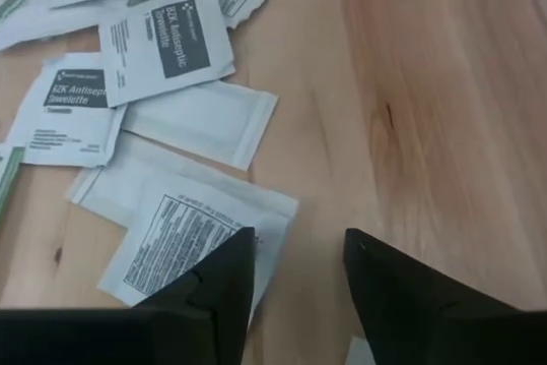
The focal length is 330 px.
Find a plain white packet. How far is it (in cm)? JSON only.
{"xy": [202, 116], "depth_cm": 13.3}
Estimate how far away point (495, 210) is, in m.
0.107
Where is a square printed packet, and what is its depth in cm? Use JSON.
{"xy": [193, 239], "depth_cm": 11.7}
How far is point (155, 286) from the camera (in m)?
0.114
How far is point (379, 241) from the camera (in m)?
0.095
